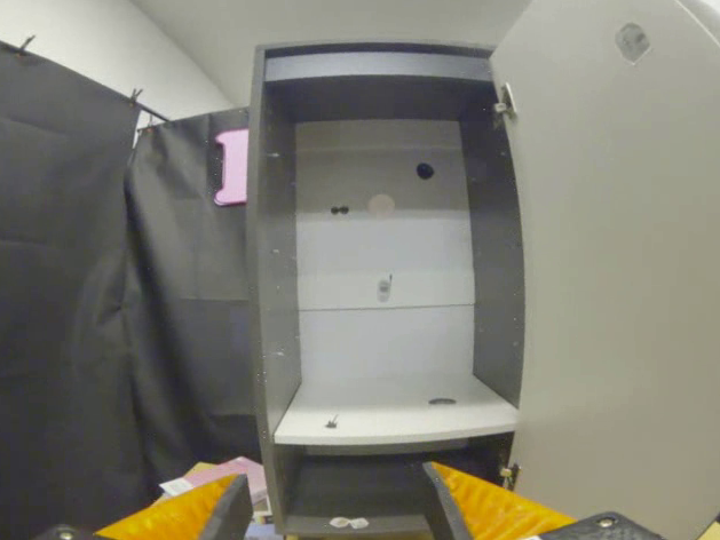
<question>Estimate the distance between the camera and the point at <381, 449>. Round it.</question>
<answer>74 centimetres</answer>
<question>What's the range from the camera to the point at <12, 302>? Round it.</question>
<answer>62 centimetres</answer>
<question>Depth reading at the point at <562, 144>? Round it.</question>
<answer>36 centimetres</answer>
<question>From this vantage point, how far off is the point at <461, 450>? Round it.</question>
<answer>73 centimetres</answer>
